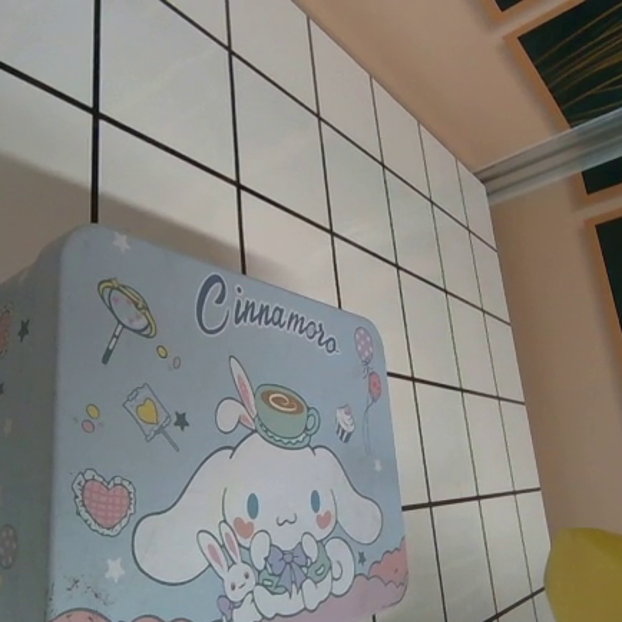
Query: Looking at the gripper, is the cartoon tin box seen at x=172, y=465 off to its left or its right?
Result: Going by the photo, left.
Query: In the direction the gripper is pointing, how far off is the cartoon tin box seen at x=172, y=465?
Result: Approx. 2.5 inches.
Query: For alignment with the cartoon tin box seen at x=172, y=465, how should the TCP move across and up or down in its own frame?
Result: It's 1.1 inches left and 1.3 inches down in the gripper's frame.
